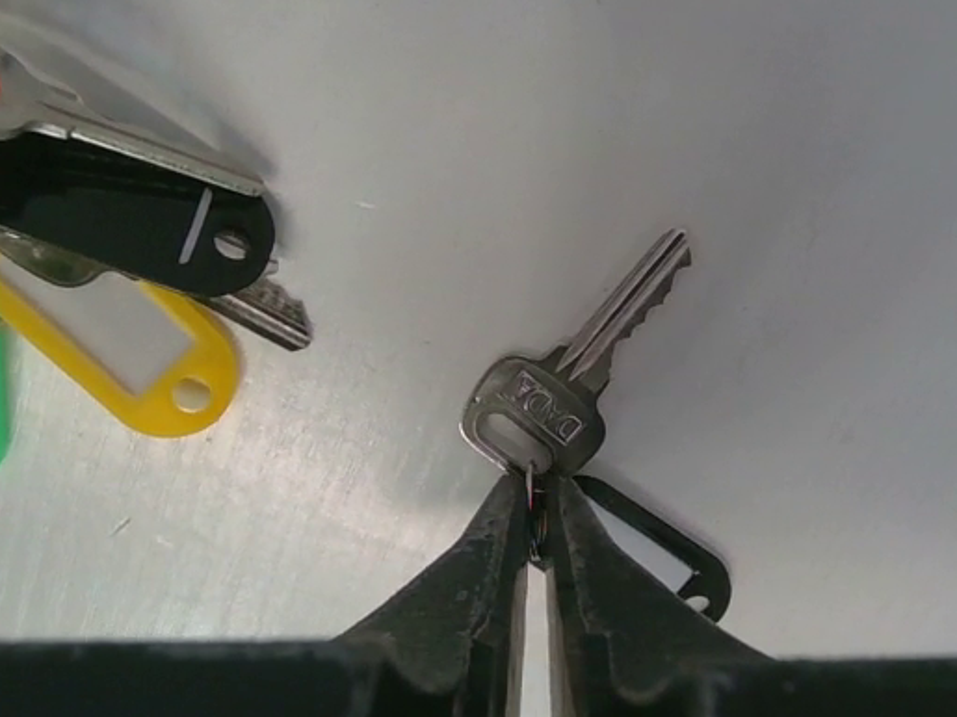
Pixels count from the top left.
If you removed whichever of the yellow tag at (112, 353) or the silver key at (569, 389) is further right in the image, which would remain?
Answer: the yellow tag
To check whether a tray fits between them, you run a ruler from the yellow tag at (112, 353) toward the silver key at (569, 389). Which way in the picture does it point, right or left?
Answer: right
